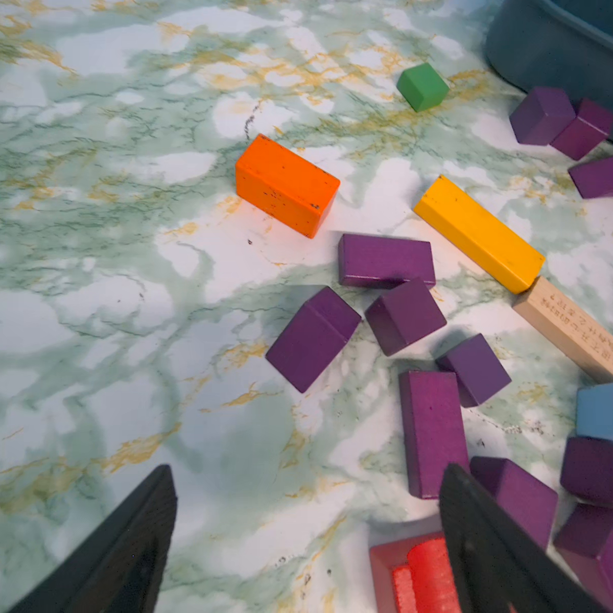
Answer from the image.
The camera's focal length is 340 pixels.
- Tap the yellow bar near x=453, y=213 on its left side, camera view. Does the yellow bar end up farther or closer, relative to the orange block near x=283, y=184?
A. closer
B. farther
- B
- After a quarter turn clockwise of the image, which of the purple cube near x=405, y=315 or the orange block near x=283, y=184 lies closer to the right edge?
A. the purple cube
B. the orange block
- B
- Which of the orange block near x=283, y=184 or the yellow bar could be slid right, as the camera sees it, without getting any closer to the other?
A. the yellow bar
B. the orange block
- A
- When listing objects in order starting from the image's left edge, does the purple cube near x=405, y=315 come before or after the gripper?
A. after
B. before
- A
